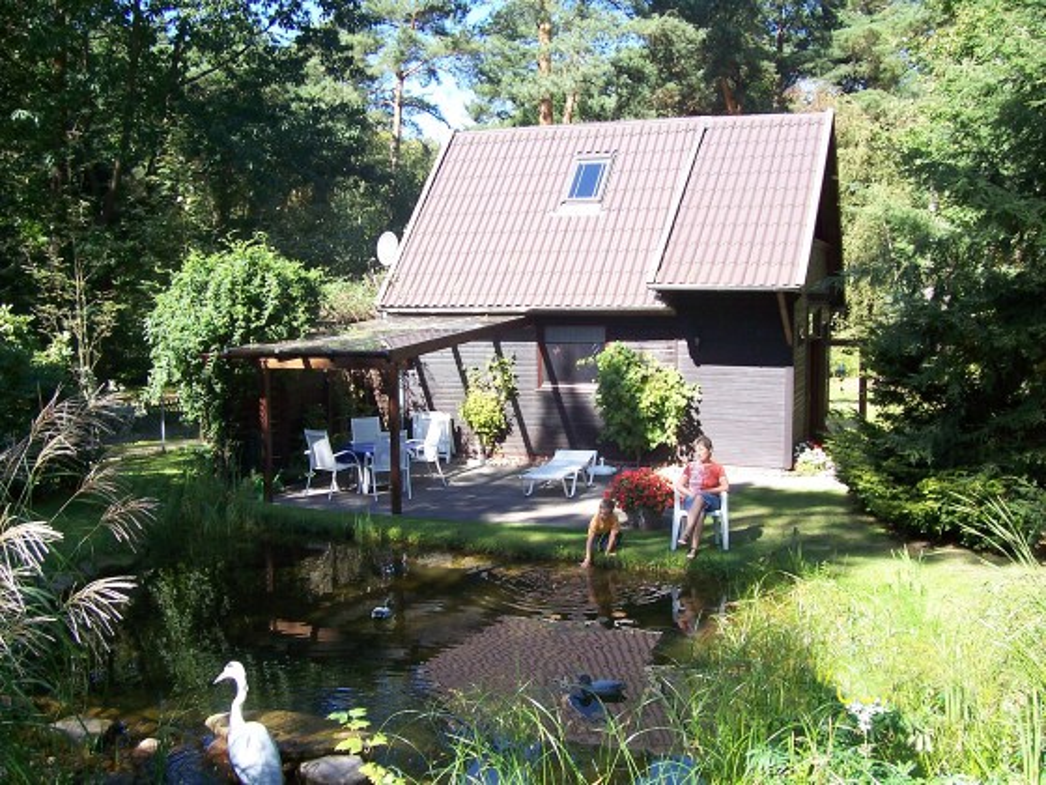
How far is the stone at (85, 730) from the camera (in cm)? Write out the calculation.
Opposite edges: (50, 725), (106, 731)
True size ≈ 34.6 cm
Apparent size = √((106 - 50)² + (731 - 725)²) = 56 px
Focal length ≈ 1000 px
Distance = focal length · true size / apparent size = 1000 · 34.6 / 56 = 617.9 cm
